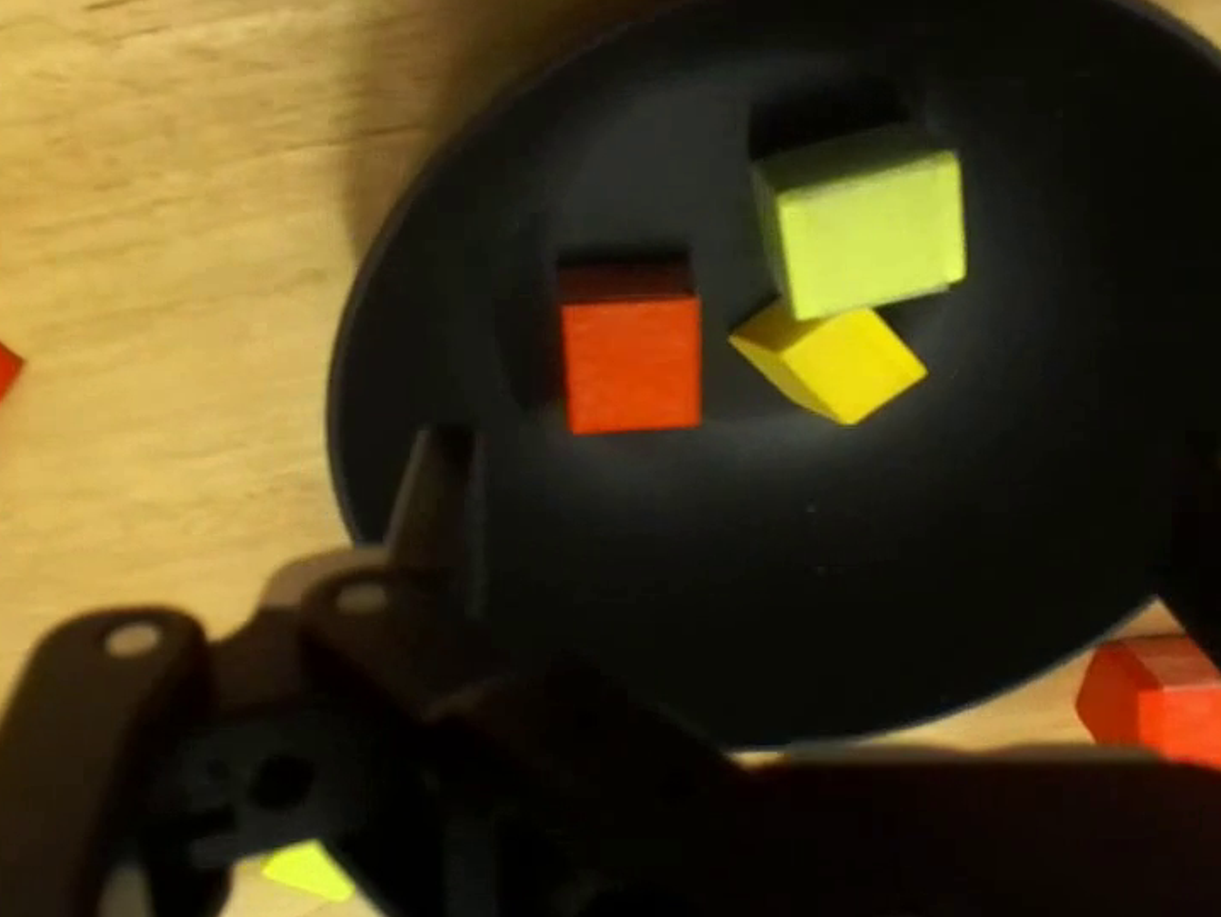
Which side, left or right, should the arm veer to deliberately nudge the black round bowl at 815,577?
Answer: Right.
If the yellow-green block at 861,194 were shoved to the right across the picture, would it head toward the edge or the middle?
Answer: The edge.
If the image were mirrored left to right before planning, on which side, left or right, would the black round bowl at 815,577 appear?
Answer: Left.
